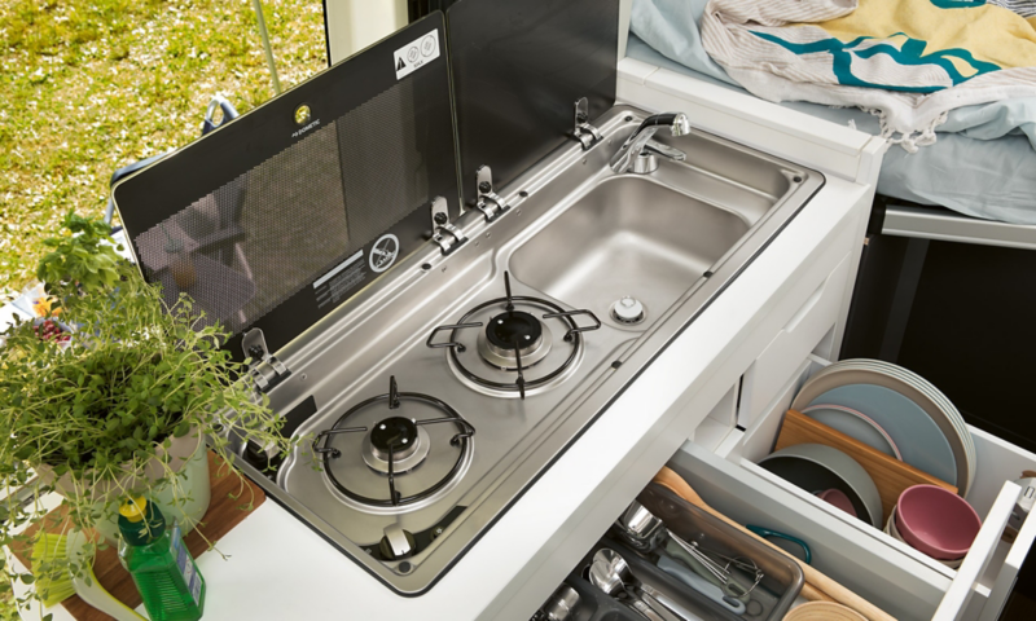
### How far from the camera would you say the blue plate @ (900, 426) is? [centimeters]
Maybe 179.1 cm.

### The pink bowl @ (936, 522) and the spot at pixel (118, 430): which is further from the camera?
The pink bowl @ (936, 522) lies farther out.

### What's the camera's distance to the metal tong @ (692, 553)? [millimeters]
Estimated at 1564 mm.

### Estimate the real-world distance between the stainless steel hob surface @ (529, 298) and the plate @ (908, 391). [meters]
Roughly 0.544 m in a straight line.

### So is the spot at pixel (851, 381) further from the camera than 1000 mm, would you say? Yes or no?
Yes.

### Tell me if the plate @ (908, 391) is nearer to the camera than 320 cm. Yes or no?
Yes.

